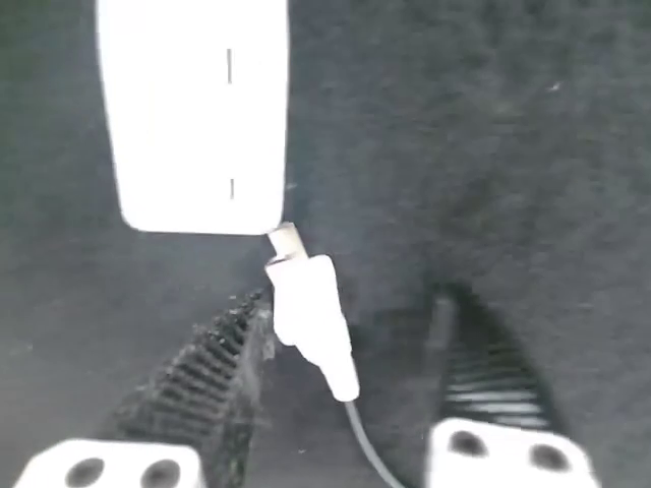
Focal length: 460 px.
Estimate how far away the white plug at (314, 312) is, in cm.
12.0
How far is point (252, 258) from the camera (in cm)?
11.5
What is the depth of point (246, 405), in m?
0.101
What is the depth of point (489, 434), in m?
0.076
